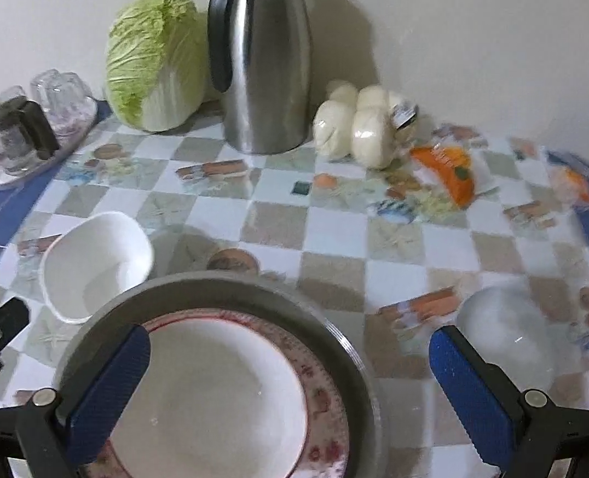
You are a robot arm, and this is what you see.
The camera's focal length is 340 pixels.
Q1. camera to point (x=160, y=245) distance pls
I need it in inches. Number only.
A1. 13.3

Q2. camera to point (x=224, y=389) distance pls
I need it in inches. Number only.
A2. 8.6

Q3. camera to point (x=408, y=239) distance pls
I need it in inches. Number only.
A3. 14.0

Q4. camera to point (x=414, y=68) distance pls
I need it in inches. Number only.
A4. 17.8

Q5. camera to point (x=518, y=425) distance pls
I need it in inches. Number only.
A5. 2.3

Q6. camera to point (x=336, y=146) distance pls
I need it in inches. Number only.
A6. 15.9

